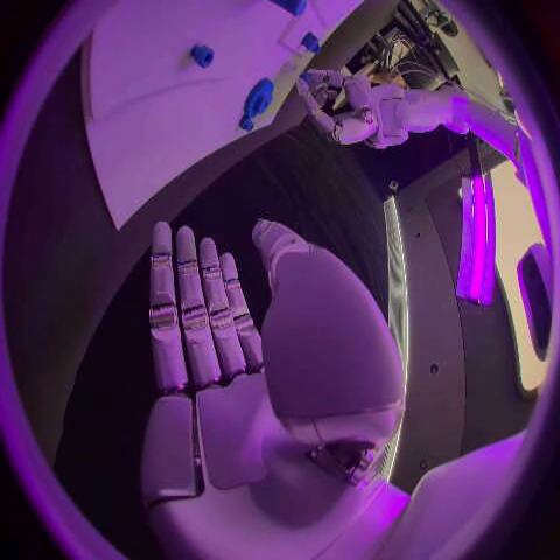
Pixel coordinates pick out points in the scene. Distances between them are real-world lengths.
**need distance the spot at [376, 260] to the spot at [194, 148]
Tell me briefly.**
Approximately 198.8 cm.

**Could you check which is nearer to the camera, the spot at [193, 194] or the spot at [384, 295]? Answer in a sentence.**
Pretty sure it's the spot at [193, 194].

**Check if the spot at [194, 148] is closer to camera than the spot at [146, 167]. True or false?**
false

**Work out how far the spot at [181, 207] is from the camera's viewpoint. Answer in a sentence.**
That's 25.5 cm.

